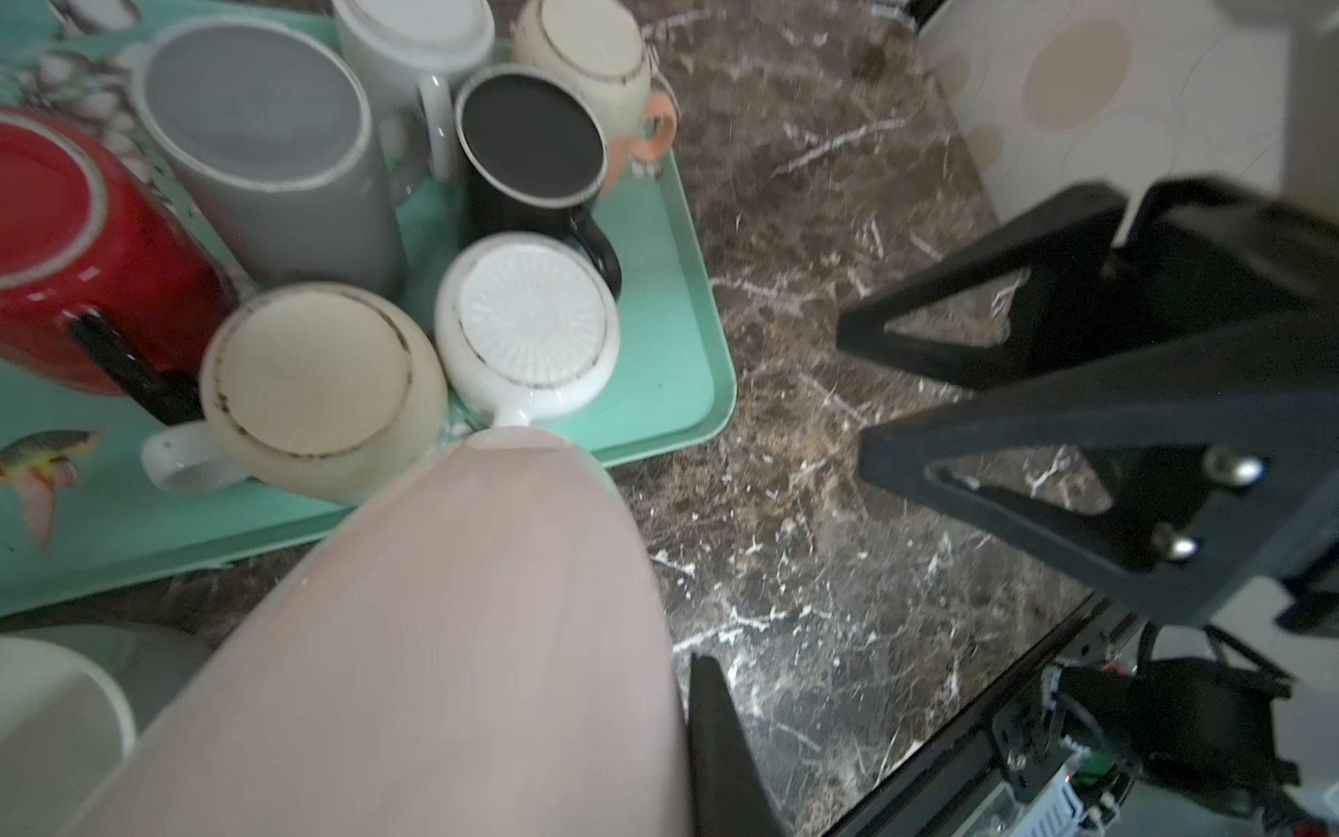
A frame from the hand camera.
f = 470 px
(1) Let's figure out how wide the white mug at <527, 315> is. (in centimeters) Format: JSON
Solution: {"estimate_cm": 9.0}
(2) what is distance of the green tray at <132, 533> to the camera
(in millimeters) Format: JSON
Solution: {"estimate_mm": 225}
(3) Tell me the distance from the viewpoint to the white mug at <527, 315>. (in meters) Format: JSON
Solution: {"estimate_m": 0.234}
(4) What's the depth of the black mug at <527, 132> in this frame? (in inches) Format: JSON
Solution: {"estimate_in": 9.8}
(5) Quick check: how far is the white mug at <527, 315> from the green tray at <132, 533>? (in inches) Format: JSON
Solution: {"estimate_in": 8.4}
